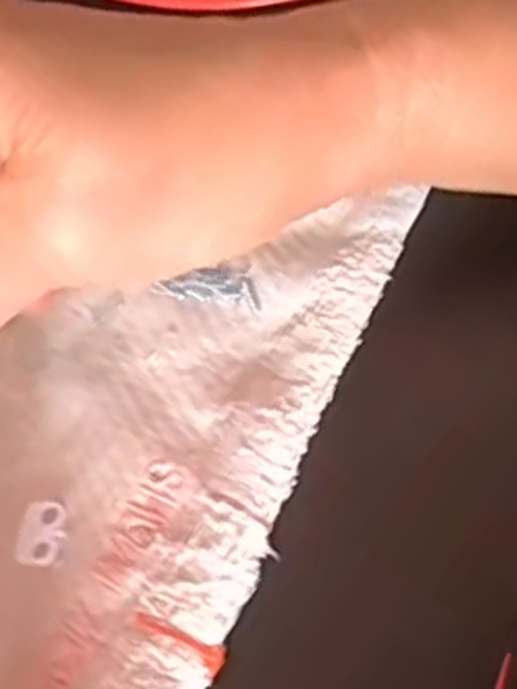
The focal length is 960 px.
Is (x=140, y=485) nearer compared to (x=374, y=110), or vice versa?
(x=374, y=110)

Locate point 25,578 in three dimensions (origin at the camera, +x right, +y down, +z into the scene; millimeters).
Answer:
(-65, 65, 279)

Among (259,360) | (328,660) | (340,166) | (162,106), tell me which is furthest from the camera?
(328,660)

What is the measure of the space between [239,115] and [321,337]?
0.115 metres

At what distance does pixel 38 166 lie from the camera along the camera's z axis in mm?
178

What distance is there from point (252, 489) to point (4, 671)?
0.081 metres

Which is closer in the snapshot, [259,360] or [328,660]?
[259,360]

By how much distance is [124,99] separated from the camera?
18.1 centimetres

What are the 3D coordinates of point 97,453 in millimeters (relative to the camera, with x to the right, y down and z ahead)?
(-47, 32, 291)

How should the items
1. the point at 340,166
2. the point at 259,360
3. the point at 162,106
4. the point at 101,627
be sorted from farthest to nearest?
the point at 259,360
the point at 101,627
the point at 340,166
the point at 162,106

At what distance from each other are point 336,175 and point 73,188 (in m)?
0.058

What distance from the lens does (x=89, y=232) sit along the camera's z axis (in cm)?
18.5

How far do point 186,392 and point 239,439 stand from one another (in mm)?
26

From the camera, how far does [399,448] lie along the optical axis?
396 mm

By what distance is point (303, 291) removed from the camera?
300 mm

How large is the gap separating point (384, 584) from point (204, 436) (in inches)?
5.44

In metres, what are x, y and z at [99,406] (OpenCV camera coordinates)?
(-0.048, 0.019, 0.296)

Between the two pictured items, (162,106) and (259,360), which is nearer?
(162,106)

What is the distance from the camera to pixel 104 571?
0.900 ft

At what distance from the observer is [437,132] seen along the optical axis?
0.699 feet

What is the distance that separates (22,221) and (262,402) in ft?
0.390

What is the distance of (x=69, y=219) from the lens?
18.2cm

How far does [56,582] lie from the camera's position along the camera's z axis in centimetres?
27.7
